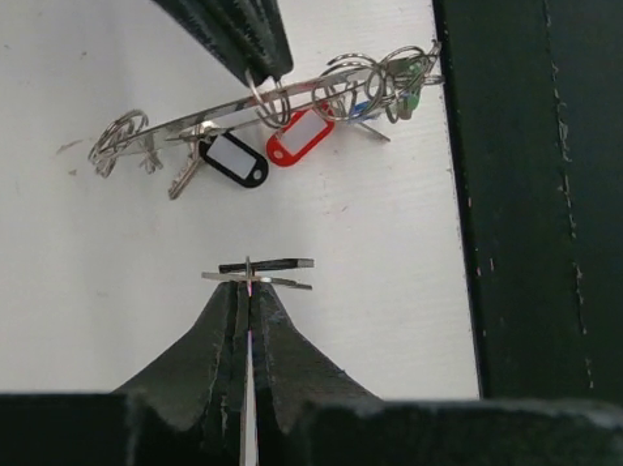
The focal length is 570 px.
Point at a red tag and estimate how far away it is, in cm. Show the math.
Position in the image: (298, 135)
Endpoints: (272, 162), (321, 113)
Span in the image = √((321 − 272)² + (162 − 113)²) = 69 px
True span ≈ 4.2 cm
Depth = focal length × true span / span in the image = 570 × 4.2 / 69 = 34.7 cm
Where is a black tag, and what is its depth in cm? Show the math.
Position in the image: (237, 159)
Endpoints: (205, 138), (265, 181)
Span in the image = √((265 − 205)² + (181 − 138)²) = 74 px
True span ≈ 4.5 cm
Depth = focal length × true span / span in the image = 570 × 4.5 / 74 = 34.7 cm
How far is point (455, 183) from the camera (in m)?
0.350
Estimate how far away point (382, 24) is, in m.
0.341
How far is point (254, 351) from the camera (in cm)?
9.8
